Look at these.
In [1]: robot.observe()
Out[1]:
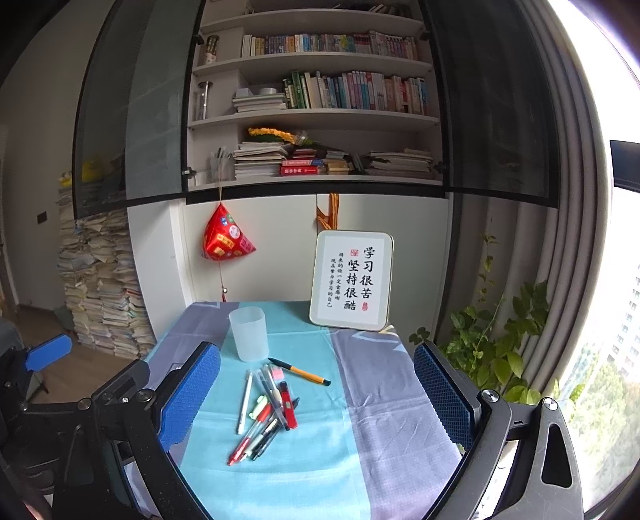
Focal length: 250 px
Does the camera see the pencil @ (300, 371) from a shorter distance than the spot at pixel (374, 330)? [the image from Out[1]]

Yes

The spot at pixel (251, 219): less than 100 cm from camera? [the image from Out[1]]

Yes

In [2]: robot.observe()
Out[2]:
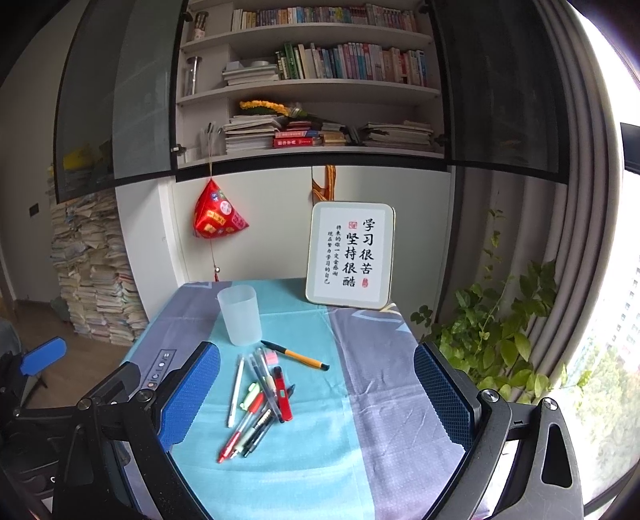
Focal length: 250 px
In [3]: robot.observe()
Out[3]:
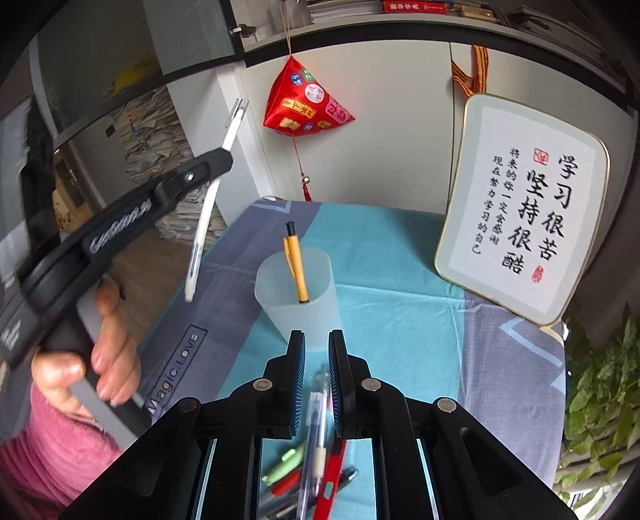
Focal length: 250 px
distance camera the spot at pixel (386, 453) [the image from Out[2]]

23.8 cm

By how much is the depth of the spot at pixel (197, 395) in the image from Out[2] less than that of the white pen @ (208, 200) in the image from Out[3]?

5.9 cm

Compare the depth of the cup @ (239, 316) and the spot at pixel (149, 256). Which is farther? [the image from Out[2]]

The spot at pixel (149, 256)

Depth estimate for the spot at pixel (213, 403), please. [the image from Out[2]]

31.2 cm

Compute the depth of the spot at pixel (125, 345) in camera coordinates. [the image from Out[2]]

108.4 cm

